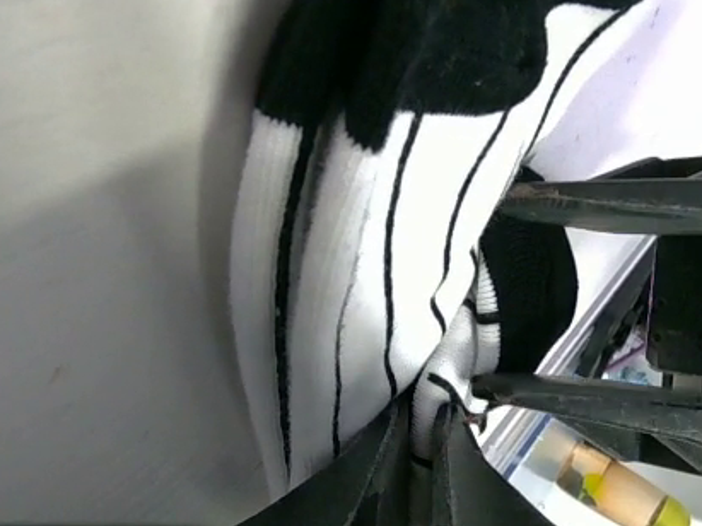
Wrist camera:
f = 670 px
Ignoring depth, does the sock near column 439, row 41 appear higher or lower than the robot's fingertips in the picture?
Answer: The sock near column 439, row 41 is higher in the picture.
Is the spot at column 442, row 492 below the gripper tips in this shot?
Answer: Yes.
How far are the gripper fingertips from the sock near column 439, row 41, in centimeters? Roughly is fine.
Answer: The straight-line distance between the gripper tips and the sock near column 439, row 41 is 8 centimeters.
